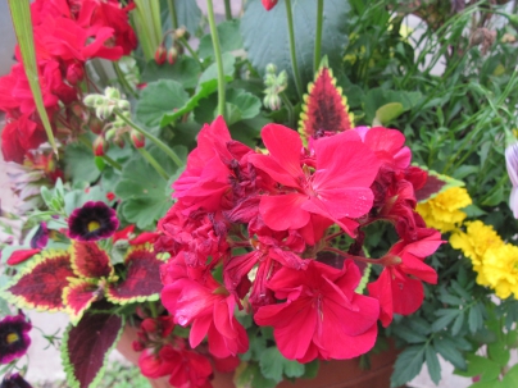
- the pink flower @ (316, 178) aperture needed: 4.8 centimeters
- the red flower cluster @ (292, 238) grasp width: 11.0 centimeters
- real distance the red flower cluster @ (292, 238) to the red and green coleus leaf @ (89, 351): 17.6 centimeters
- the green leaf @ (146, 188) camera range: 50.8 centimeters
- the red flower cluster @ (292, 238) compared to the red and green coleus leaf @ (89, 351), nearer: the red flower cluster
